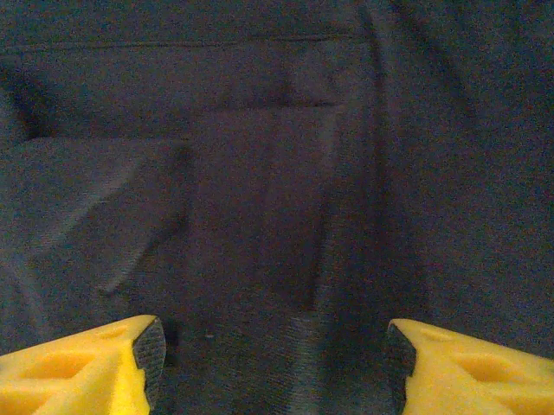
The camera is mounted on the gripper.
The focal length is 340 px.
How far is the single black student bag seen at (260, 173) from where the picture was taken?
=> Roughly 11 cm.
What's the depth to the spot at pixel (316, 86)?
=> Roughly 11 cm.
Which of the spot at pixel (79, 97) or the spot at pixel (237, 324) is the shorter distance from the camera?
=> The spot at pixel (237, 324).
